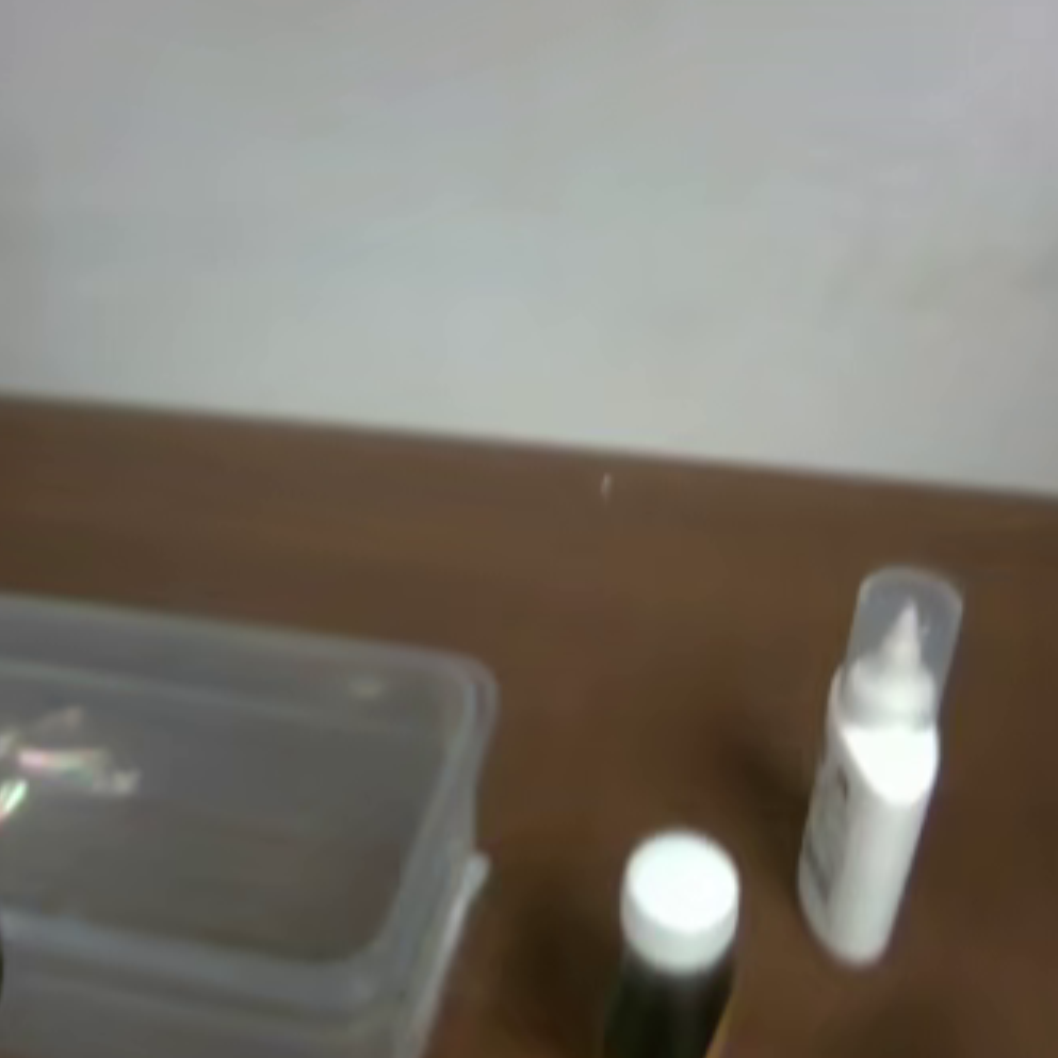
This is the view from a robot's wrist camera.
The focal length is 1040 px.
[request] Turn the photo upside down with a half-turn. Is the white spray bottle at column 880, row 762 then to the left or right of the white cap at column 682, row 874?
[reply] left
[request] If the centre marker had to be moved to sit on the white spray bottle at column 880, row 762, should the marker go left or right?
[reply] right
